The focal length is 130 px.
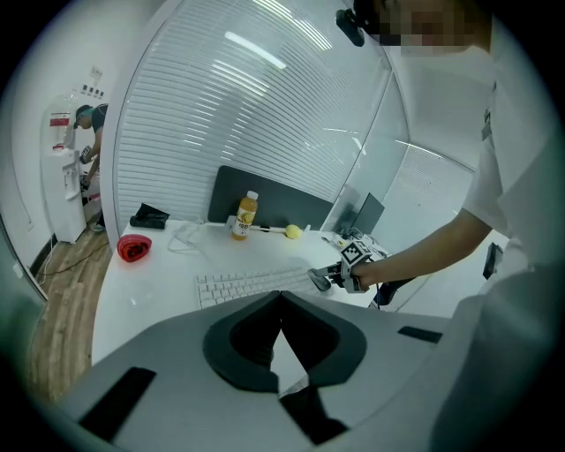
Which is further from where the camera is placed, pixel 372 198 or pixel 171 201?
pixel 372 198

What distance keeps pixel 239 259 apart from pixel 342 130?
826 millimetres

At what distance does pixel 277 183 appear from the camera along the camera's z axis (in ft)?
1.841

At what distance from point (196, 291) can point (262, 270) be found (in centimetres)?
21.0

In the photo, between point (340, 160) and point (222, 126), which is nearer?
point (222, 126)

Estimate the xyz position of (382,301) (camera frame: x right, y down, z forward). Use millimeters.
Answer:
(963, 702, 975)

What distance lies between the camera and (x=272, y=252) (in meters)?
0.538

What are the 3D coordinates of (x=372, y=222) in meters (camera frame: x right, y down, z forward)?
(0.921, -0.049, 1.170)

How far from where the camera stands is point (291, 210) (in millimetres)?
703

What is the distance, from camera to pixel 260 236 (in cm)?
60.2

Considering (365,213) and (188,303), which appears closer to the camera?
(188,303)

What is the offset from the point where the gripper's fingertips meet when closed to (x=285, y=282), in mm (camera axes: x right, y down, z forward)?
(9, 121, 293)

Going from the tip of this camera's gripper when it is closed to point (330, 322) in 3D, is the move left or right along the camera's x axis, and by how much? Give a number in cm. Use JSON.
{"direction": "right", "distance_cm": 1.9}

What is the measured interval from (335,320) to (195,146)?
52.4cm

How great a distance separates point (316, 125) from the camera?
20.65 inches

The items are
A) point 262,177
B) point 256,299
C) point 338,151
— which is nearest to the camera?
point 256,299

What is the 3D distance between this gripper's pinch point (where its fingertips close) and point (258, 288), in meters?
0.263

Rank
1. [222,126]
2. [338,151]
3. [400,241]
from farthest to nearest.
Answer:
[400,241] → [338,151] → [222,126]

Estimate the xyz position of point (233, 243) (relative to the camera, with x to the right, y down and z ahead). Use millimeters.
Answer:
(-174, 61, 479)

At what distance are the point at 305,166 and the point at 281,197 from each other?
206 millimetres

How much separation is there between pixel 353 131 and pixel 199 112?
32.04 inches

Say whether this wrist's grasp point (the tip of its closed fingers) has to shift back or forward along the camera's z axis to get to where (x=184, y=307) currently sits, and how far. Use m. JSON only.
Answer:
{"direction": "forward", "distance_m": 0.110}

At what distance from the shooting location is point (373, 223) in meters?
1.202

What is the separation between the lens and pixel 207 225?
494mm

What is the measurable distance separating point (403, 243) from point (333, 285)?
157.4 centimetres

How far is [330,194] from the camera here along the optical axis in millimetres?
855

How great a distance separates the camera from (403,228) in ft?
4.361
